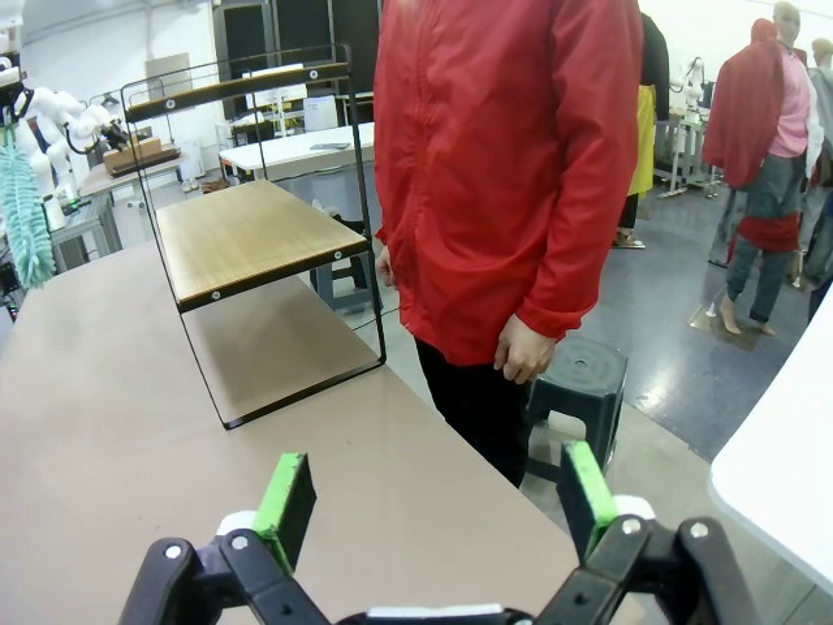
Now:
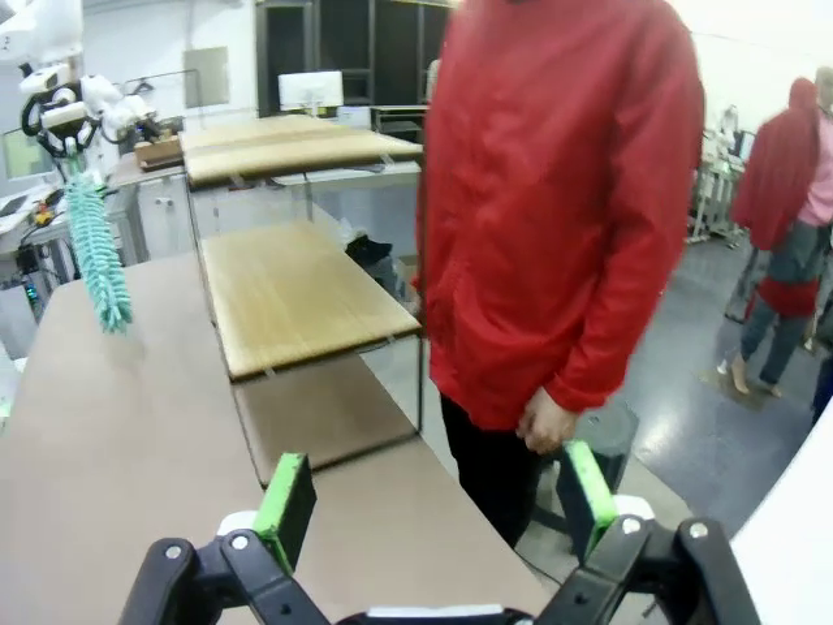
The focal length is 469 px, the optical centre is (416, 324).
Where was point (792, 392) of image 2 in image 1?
[783, 329]
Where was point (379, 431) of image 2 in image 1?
[344, 366]
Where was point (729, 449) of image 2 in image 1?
[727, 390]
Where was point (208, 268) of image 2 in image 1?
[165, 227]
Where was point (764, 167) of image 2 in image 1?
[731, 106]
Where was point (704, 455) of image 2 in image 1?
[702, 397]
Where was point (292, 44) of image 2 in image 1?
[252, 43]
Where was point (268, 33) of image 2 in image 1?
[227, 33]
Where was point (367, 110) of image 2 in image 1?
[332, 99]
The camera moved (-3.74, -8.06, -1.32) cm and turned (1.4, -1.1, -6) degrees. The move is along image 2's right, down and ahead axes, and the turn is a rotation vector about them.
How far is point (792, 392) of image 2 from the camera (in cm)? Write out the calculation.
Match in image 1: (783, 329)
Lens distortion: too large to triangulate
Estimated depth: about 197.4 cm
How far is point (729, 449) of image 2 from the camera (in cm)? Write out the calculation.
Match in image 1: (727, 390)
Lens distortion: too large to triangulate
Estimated depth: about 166.8 cm
